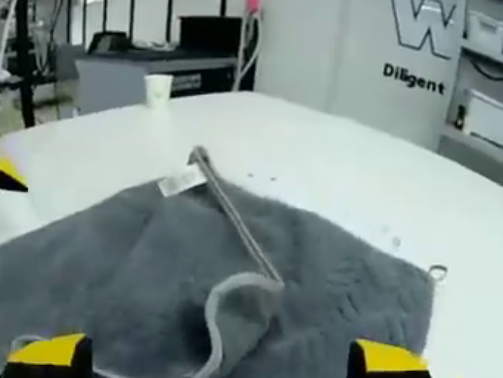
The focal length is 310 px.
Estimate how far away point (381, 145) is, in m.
0.710
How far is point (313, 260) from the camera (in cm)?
27.3
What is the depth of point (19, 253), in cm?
26.8
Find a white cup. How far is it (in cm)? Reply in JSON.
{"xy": [155, 83], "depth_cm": 74.6}
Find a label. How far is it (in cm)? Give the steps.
Location: (191, 176)
Endpoints: (161, 191), (201, 171)
Size in the image = √((201 − 161)² + (191 − 171)²) = 45 px
True size ≈ 5.1 cm
Depth = focal length × true size / size in the image = 310 × 5.1 / 45 = 35.1 cm
